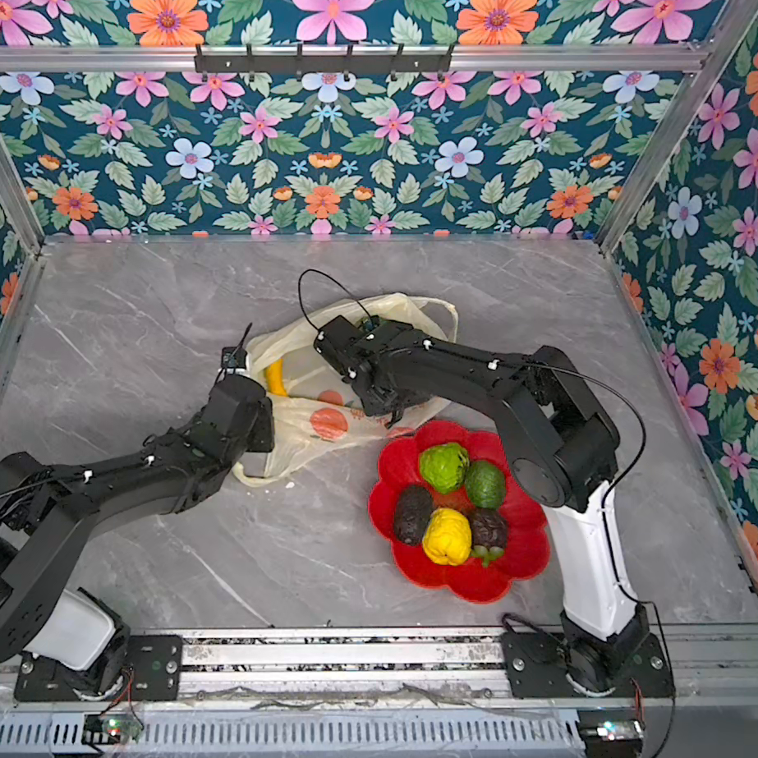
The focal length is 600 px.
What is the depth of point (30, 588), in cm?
44.4
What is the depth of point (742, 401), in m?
0.916
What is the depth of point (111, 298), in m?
1.145
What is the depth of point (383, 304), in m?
0.976
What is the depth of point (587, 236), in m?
1.257
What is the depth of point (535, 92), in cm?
102.0
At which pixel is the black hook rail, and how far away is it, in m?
(297, 65), 0.926 m
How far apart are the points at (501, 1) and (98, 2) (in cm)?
59.9
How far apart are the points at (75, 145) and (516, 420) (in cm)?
90.1
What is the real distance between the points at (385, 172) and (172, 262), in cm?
45.2
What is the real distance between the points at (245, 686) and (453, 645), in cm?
27.1
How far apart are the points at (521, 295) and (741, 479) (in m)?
0.441
